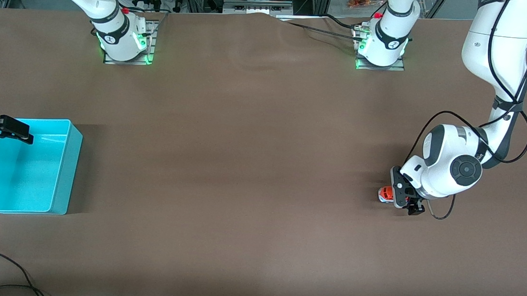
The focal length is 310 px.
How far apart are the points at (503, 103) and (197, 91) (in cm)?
94.3
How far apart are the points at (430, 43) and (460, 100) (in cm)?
27.5
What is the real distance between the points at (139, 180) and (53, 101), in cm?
48.9
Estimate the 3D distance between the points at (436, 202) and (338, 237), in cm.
36.5
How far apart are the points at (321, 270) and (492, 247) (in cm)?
57.7
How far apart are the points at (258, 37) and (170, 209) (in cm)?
76.9
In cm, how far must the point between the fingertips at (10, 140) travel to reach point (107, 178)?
41.0
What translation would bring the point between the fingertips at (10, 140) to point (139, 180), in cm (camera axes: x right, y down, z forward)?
15.3, 10.2, 39.1
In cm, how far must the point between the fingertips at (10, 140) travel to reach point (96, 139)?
44.6
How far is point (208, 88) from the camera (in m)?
1.216
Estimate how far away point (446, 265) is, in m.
1.006
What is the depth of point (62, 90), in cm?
121.4
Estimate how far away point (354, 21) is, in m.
1.302
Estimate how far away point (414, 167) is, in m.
0.851
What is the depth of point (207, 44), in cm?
126.8
